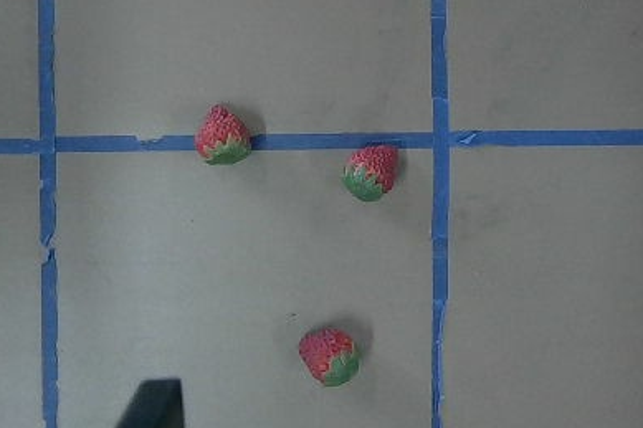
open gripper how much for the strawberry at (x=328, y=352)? 3.1cm
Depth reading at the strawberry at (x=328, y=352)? 45.7cm
